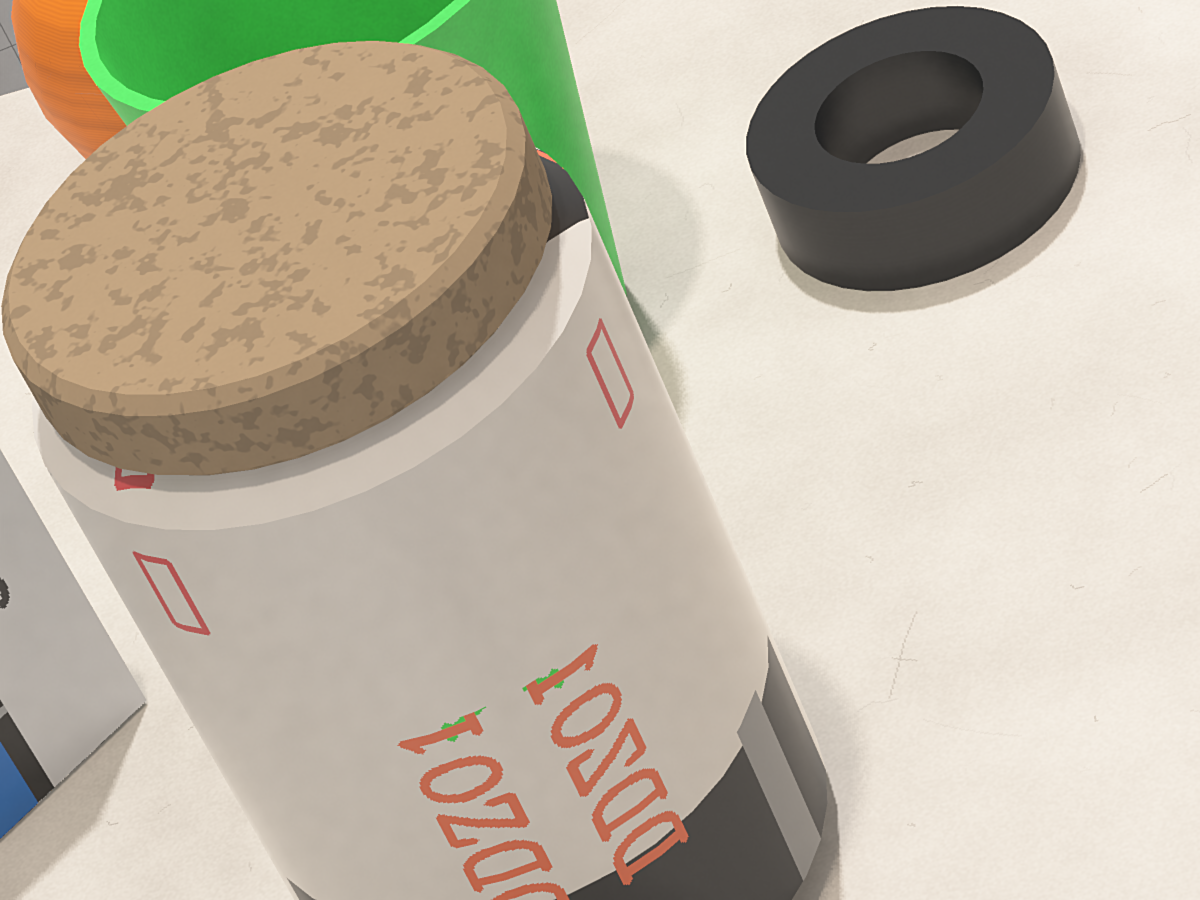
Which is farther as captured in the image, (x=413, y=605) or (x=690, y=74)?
(x=690, y=74)

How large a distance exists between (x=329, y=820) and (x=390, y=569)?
5.3 cm

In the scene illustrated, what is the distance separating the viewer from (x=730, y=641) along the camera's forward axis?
1.912 feet

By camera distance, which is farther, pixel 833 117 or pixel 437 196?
pixel 833 117

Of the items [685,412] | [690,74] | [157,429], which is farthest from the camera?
[690,74]

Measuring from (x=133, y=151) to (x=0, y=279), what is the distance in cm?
25.3

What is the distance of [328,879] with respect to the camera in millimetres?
584

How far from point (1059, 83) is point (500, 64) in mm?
110

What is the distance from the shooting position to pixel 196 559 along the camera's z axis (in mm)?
536

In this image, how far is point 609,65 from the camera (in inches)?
31.39

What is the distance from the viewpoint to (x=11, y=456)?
0.767 meters

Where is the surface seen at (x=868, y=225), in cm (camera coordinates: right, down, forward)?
(4.8, -4.0, 70.4)

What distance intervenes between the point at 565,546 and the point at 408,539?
25mm

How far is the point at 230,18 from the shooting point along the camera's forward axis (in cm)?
72.5

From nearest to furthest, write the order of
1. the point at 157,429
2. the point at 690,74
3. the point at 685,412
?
the point at 157,429 < the point at 685,412 < the point at 690,74

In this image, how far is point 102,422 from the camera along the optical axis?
1.734 feet

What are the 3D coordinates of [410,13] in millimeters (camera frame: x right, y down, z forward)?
(-35, -81, 734)

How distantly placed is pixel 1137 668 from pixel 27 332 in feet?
0.622

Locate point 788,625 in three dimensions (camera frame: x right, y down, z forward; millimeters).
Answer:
(31, 29, 658)

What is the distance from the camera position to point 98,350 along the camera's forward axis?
534 mm

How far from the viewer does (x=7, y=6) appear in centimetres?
112.6
